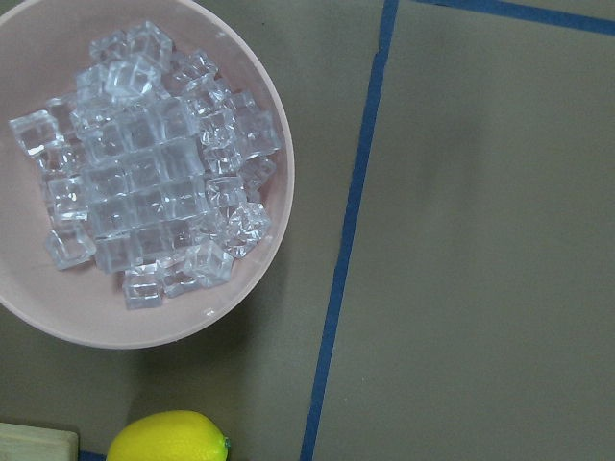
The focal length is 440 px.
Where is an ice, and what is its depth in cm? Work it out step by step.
Pixel: (69, 245)
Opposite edges: (58, 225), (79, 263)
Size in pixels = sqrt((79 - 58)^2 + (263 - 225)^2) = 43 px
Physical size: about 2.9 cm
Distance from the camera = focal length * physical size / size in pixels = 440 * 2.9 / 43 = 29.7 cm
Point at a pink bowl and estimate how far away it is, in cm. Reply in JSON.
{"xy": [75, 304], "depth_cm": 28.7}
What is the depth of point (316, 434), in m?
0.359
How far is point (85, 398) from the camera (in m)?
0.362
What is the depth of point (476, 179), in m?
0.333
